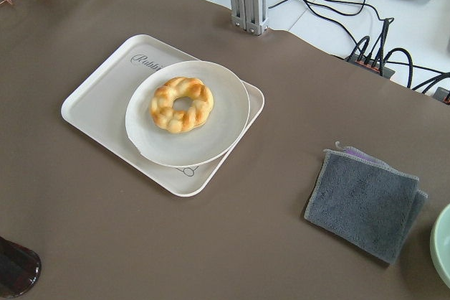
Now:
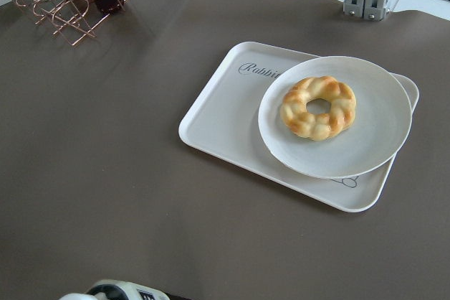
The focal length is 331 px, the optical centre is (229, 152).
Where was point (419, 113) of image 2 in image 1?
[261, 120]
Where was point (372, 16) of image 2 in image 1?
[252, 30]
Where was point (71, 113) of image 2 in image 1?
out of view
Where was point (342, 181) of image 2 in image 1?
[183, 170]
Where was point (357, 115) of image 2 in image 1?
[211, 116]
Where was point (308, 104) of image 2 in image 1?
[176, 100]
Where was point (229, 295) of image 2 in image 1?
[67, 253]
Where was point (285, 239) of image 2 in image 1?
[125, 212]
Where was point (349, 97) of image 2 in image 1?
[205, 100]
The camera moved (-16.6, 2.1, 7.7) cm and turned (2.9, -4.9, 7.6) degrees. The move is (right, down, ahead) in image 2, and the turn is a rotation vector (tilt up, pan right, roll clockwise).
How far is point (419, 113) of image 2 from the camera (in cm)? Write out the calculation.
Match in image 1: (261, 120)
Lens distortion: small
Corrected for the turn = (261, 120) rotated by (-2.9, 4.9, -7.6) degrees = (286, 131)
Shift in x = 286 − 419 = -133 px
Pixels from centre = 286 − 229 = 57 px
Depth = (focal length × move right − pixels from centre × move ahead) / shift = (331 × (-16.6) − 57 × 7.7) / (-133) = (-5494.6 − 438.9) / (-133) = -5933.5 / (-133) = 44.6 cm
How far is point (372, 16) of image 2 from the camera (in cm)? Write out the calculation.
Match in image 1: (252, 30)
Lens distortion: small
Corrected for the turn = (252, 30) rotated by (-2.9, 4.9, -7.6) degrees = (265, 44)
Shift in x = 265 − 372 = -107 px
Pixels from centre = 265 − 229 = 36 px
Depth = (focal length × move right − pixels from centre × move ahead) / shift = (331 × (-16.6) − 36 × 7.7) / (-107) = (-5494.6 − 277.2) / (-107) = -5771.8 / (-107) = 53.9 cm
